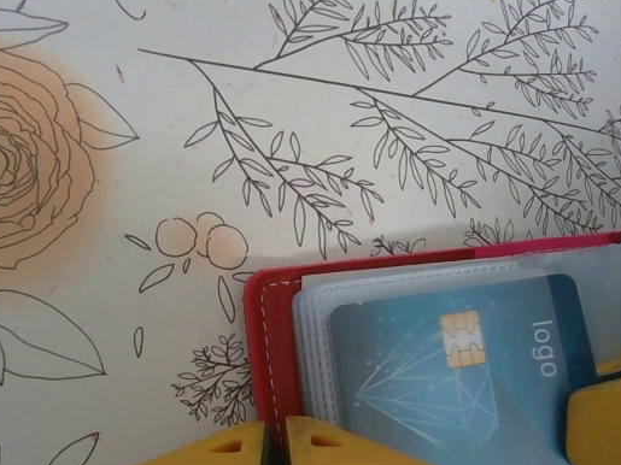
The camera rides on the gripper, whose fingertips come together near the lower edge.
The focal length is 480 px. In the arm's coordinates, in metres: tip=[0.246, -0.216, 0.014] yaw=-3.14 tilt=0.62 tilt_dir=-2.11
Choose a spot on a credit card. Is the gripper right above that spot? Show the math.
Credit card: pixel (453, 381)
Spot straight below the gripper: (265, 434)
Offset right in the image: about 0.035 m
Offset up in the image: about 0.010 m
Image right, in the arm's axes = (cos(yaw), sin(yaw)) = (cos(-3.14), sin(-3.14)) = (-1.000, -0.002)
Image up, in the arm's axes = (-sin(yaw), cos(yaw)) = (0.002, -1.000)
Move = offset right * image right + offset up * image up = 0.035 * (-1.000, -0.002) + 0.010 * (0.002, -1.000) = (-0.035, -0.010) m
Target = tip + move = (0.246, -0.216) + (-0.035, -0.010) = (0.211, -0.226) m
Length of the move = sqrt((-0.035)^2 + (-0.010)^2) = 0.036 m
Lined up (within 0.02 m)? 0.036 >= 0.02, so no
